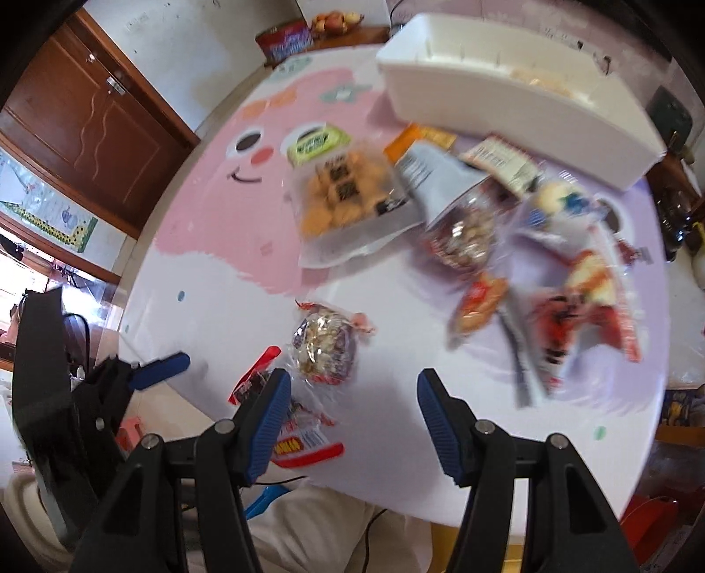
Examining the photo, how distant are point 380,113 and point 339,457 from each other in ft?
1.193

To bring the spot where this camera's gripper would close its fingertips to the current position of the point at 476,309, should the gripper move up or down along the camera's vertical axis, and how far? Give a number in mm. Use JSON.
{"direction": "up", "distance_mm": 33}

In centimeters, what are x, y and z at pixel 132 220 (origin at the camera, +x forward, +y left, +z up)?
(145.2, 166.2, 62.9)

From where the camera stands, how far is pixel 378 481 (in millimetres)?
168

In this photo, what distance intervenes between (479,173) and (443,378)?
0.139 m

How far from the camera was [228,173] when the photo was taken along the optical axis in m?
0.304

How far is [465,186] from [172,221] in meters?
0.375

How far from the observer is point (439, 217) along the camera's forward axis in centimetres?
15.4

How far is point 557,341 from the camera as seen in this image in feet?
0.411

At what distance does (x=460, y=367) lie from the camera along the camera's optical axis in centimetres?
17.9

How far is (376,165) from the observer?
195mm

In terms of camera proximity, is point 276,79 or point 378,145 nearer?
point 378,145

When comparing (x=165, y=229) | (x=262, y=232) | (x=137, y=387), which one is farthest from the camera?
(x=165, y=229)

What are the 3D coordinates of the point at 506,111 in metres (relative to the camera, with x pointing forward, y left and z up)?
(0.173, -0.142, 0.179)

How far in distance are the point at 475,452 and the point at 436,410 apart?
0.082 feet

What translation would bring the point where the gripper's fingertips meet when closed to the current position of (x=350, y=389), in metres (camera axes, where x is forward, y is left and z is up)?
(0.064, 0.003, -0.027)

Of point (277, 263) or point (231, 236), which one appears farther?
point (231, 236)

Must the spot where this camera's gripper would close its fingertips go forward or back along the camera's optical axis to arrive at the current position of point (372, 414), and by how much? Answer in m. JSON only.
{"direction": "forward", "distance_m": 0.055}

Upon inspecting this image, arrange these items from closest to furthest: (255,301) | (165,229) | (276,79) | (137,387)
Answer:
1. (137,387)
2. (255,301)
3. (165,229)
4. (276,79)

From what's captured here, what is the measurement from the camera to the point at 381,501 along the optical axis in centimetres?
16.3

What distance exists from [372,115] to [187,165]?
194.6cm

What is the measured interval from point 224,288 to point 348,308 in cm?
13.3

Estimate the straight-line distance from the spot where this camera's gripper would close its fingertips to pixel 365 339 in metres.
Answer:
0.073

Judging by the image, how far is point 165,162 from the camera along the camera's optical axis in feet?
5.037

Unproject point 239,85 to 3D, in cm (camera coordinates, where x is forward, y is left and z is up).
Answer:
(162.0, 99.2, 190.5)

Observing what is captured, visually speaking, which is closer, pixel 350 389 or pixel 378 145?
pixel 350 389

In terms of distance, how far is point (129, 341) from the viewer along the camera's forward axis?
277mm
